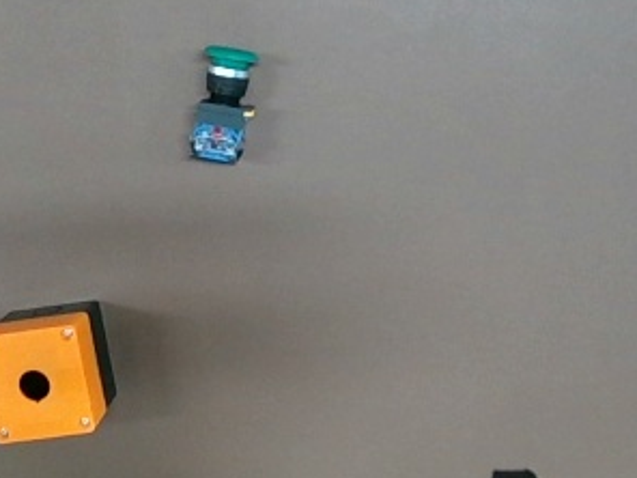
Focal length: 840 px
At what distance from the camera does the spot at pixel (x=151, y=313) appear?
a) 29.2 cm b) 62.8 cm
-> b
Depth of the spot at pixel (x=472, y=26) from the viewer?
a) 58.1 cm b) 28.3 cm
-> a
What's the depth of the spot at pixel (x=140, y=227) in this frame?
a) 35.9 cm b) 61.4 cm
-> b
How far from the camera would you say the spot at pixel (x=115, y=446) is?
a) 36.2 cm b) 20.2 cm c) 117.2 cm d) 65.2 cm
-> d
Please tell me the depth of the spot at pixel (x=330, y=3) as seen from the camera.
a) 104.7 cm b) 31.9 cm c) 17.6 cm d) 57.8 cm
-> d
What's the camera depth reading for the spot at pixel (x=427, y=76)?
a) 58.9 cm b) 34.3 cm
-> a
